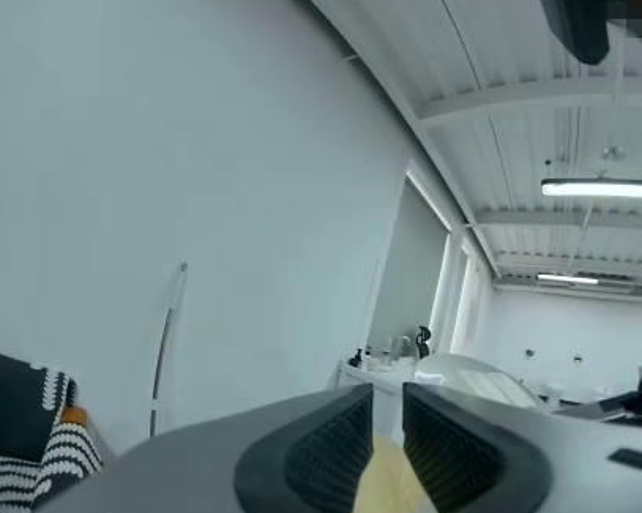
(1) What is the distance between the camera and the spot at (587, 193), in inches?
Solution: 40.6 inches
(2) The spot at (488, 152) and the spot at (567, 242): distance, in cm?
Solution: 199.9 centimetres
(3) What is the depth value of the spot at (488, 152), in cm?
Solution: 161.9 centimetres
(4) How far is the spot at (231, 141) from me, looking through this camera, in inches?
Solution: 36.8 inches
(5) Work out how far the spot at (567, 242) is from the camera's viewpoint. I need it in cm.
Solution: 207.9 centimetres
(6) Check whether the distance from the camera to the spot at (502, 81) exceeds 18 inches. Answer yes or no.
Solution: yes
